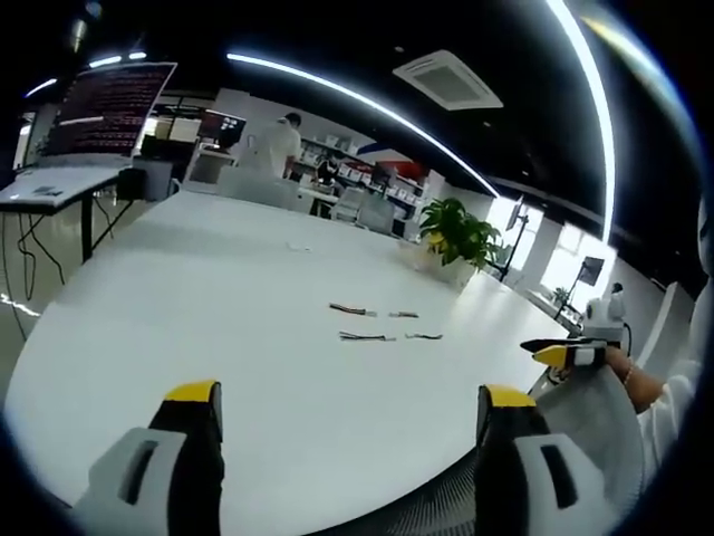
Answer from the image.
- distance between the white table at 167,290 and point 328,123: 6128 millimetres
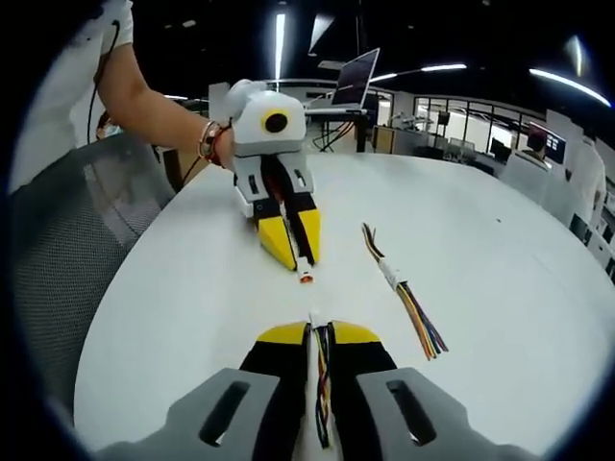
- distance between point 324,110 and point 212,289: 584 millimetres
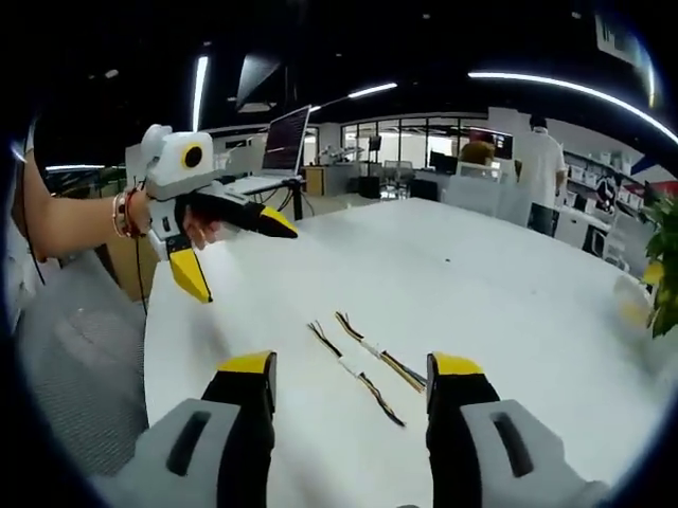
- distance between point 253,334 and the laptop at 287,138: 676 millimetres
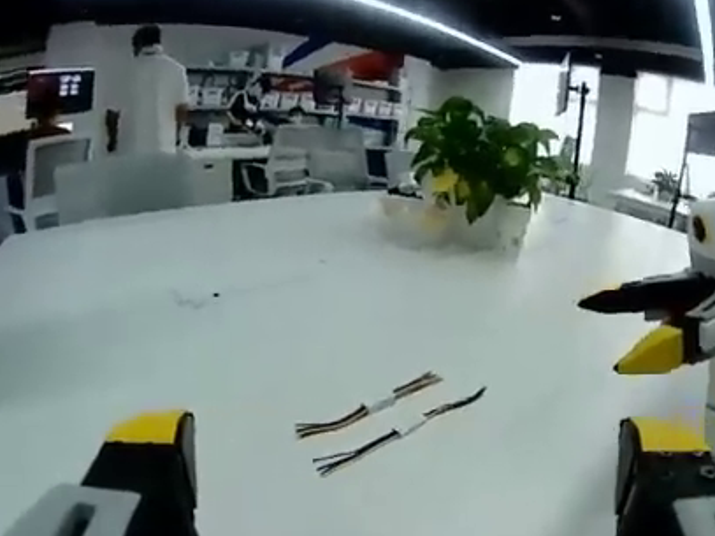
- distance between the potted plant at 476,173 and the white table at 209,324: 571 millimetres
